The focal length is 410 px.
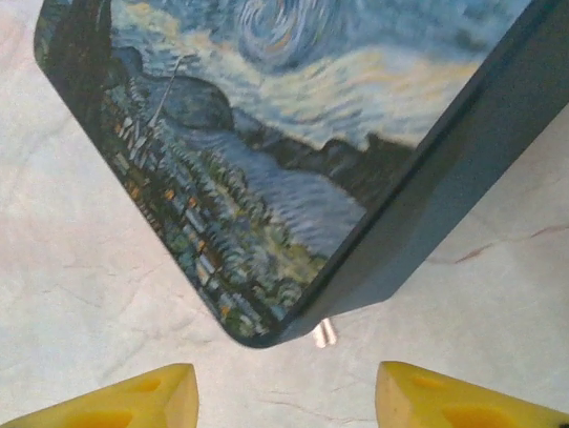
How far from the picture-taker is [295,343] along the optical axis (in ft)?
0.589

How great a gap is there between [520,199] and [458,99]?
76 millimetres

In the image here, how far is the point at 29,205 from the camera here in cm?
34.0

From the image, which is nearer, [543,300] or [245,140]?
[245,140]

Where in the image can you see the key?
(323, 332)

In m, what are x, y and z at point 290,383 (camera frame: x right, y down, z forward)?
(0.003, 0.075, 0.180)

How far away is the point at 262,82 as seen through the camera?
0.100 metres

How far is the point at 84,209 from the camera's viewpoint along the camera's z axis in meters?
0.287

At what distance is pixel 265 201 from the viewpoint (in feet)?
0.320

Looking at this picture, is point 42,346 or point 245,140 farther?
point 42,346

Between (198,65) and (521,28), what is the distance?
0.077m

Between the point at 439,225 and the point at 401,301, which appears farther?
the point at 401,301

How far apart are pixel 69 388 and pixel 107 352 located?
2.34 inches

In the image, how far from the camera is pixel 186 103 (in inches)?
4.56

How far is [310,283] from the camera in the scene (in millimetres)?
90

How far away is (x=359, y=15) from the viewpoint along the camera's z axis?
0.085 meters

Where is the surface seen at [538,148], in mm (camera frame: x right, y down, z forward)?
(80, -21, 131)

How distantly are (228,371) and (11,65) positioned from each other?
354mm
